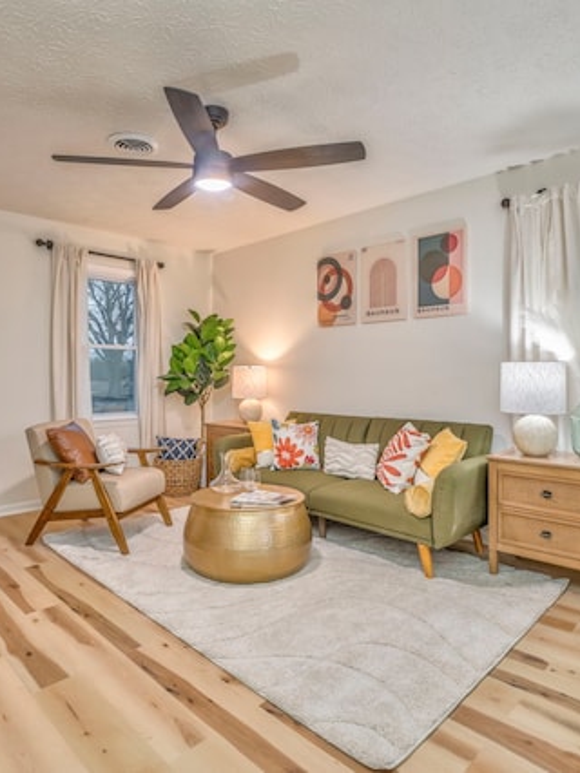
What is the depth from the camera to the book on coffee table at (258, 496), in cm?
285.9
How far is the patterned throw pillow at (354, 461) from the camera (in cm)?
358.0
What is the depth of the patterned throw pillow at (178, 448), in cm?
468.0
